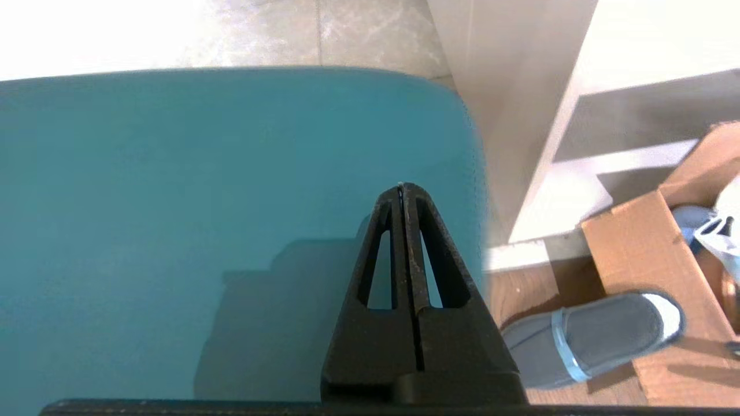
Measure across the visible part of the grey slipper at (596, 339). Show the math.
Actual size ≈ 9.9 cm
Edge pixels: (587, 303), (604, 372)
Size in the image = sqrt((604 - 587)^2 + (372 - 303)^2) = 71 px
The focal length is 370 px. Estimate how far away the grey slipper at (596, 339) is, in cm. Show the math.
Depth = focal length * actual size / size in the image = 370 * 9.9 / 71 = 51.6 cm
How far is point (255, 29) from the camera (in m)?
1.098
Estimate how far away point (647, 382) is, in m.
0.502
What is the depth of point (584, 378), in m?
0.548
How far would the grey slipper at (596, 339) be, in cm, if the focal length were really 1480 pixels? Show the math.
Depth = focal length * actual size / size in the image = 1480 * 9.9 / 71 = 206.4 cm
